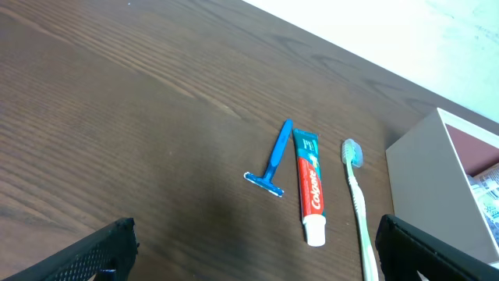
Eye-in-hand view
Operator: Tell me if the toothpaste tube at (x=306, y=139) is wider than 4 cm. True or false?
Robot: false
